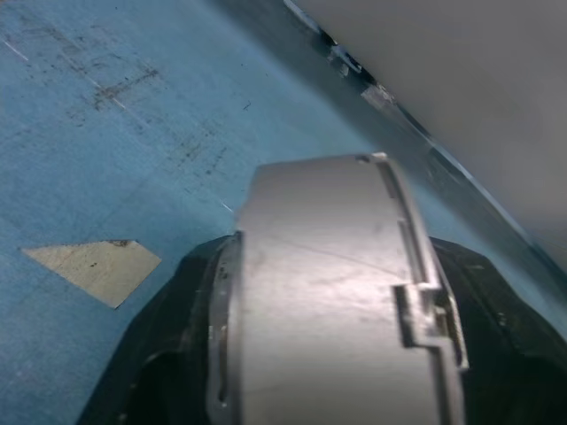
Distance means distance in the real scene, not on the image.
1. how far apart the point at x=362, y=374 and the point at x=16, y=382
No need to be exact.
8 cm.
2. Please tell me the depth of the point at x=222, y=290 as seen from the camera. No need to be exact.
7 cm.
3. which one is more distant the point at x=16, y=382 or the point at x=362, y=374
The point at x=16, y=382.
